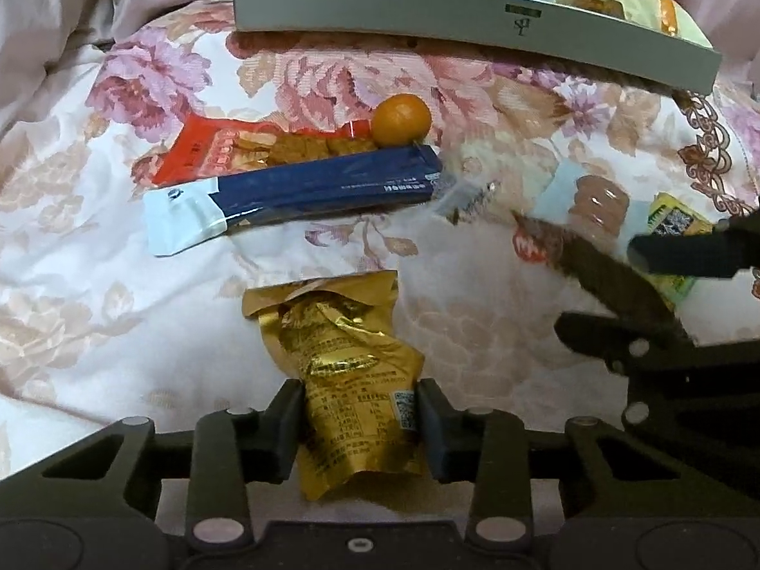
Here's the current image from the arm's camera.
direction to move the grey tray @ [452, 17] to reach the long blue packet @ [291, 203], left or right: left
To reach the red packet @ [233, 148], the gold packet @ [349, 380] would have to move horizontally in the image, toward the left.
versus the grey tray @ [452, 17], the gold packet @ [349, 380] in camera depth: closer
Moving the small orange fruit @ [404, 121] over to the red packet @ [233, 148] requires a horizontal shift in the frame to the left.
